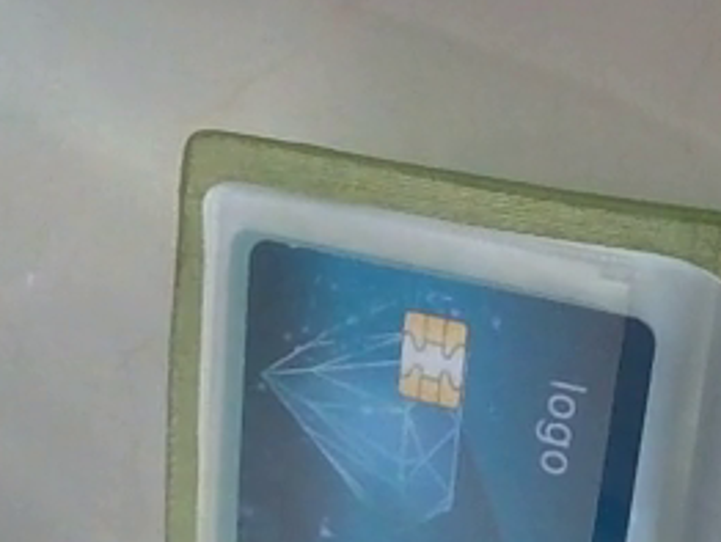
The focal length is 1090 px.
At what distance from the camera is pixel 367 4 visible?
0.165 m

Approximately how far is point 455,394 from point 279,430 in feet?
0.091

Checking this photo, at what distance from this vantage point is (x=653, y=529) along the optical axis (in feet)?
0.400

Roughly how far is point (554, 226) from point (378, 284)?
25 mm

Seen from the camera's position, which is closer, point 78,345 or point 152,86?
point 152,86

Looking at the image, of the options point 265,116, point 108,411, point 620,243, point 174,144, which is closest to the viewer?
point 620,243

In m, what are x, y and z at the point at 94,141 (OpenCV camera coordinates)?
(-0.052, -0.026, 0.229)

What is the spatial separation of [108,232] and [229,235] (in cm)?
8.8

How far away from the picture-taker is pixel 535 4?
0.464 ft

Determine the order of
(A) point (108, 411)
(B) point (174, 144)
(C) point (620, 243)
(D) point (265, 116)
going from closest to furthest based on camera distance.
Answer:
(C) point (620, 243) < (D) point (265, 116) < (B) point (174, 144) < (A) point (108, 411)

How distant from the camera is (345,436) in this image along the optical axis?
0.466 feet

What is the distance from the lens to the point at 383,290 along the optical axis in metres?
0.137

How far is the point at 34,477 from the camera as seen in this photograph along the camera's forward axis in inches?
10.65

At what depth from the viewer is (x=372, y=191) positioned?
167 mm

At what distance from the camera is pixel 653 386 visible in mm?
120

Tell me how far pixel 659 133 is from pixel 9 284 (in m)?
0.182

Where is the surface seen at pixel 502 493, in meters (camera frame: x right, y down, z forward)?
(0.017, 0.027, 0.130)

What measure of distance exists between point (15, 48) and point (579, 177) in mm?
155

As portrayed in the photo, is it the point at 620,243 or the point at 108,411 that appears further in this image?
the point at 108,411

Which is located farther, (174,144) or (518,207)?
(174,144)

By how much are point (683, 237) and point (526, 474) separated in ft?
0.113

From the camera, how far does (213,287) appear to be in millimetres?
152

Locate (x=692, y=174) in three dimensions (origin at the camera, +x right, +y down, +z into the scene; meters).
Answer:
(0.040, -0.012, 0.126)
